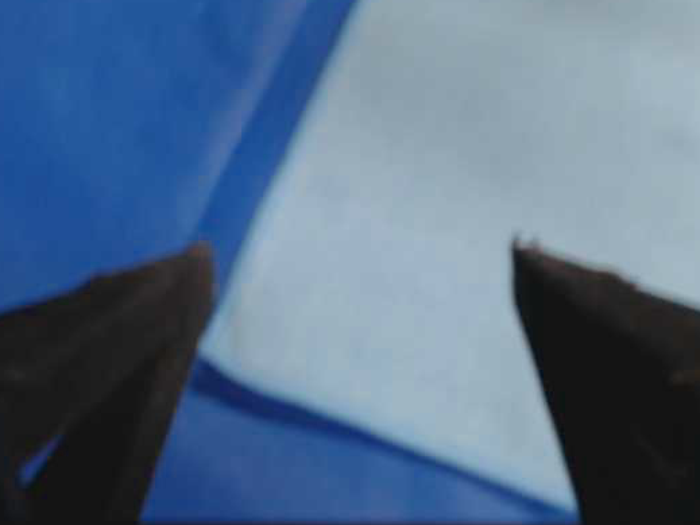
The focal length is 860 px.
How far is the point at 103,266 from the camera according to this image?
27.8 cm

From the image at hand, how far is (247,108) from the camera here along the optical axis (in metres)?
0.305

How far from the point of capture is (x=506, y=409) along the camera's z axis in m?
0.249

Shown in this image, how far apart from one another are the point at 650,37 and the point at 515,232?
0.095 m

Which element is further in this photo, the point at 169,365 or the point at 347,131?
the point at 347,131

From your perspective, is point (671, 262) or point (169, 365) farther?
point (671, 262)

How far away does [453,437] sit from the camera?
0.808 feet

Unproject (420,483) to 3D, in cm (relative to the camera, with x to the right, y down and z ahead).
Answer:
(2.0, 6.2, 24.1)

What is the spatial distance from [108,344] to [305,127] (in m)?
0.196

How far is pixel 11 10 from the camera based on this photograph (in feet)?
1.071

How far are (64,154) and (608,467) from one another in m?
0.228

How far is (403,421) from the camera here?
249 mm

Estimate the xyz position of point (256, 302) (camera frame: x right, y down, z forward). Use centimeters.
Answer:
(-2.9, 1.3, 27.0)

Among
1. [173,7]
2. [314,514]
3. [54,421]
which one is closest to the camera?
[54,421]

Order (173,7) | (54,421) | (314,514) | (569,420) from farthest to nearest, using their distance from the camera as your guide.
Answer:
(173,7) → (314,514) → (569,420) → (54,421)

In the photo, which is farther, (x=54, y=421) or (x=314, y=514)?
(x=314, y=514)

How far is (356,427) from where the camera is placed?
249 mm

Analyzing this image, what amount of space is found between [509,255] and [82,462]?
17.1 centimetres

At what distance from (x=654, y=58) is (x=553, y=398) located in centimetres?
20.0

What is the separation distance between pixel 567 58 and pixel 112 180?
6.51 inches

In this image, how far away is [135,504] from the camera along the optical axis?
0.130 meters

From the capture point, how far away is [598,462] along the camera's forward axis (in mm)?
129

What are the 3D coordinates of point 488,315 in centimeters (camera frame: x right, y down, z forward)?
(4.2, 1.6, 26.3)
